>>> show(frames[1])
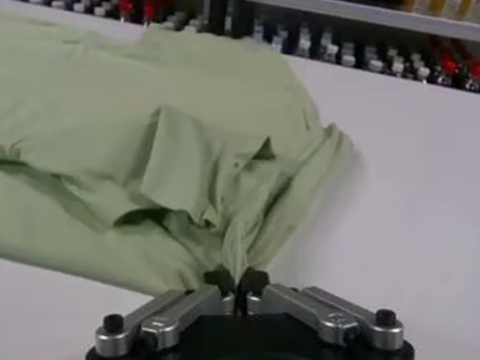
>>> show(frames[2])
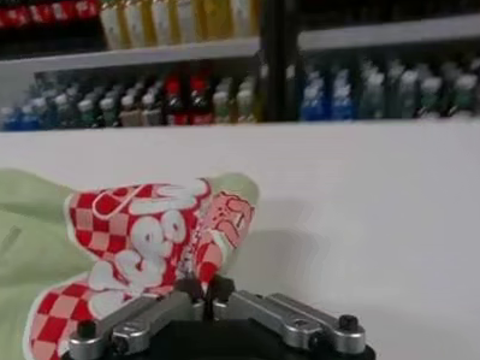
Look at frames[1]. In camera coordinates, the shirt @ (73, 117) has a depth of 33.9 centimetres.
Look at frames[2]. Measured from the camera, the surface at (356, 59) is 126.0 centimetres away.
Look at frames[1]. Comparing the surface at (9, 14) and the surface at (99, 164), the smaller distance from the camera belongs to the surface at (99, 164).
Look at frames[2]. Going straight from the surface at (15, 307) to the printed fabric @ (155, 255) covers 9.1 centimetres.
